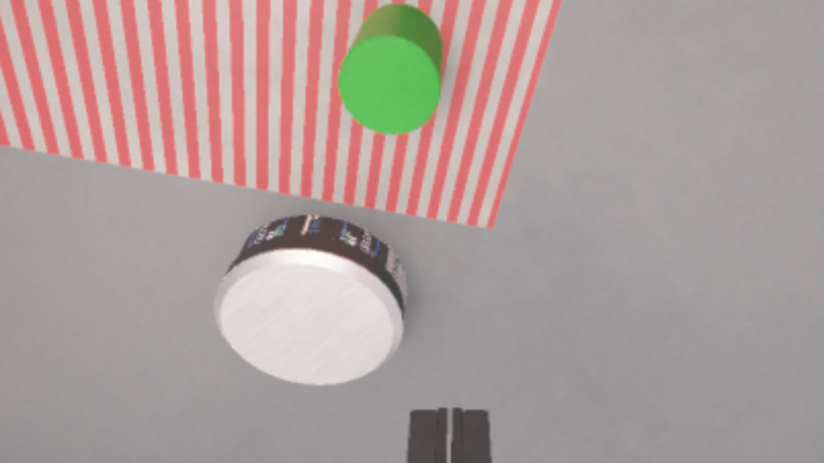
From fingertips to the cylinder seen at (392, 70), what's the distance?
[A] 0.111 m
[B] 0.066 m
A
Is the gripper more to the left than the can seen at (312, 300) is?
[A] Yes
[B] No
B
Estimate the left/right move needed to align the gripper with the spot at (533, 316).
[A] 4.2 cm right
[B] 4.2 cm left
A
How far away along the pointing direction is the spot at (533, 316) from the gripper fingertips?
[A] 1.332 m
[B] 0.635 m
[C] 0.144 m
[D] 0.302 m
C
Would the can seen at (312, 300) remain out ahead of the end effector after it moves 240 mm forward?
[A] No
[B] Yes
A
